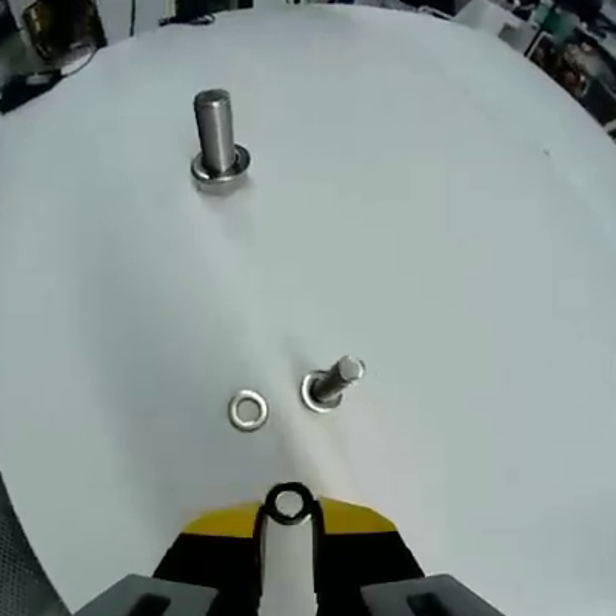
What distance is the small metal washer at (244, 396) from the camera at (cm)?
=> roughly 15.4 cm
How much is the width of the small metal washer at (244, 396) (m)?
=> roughly 0.018 m
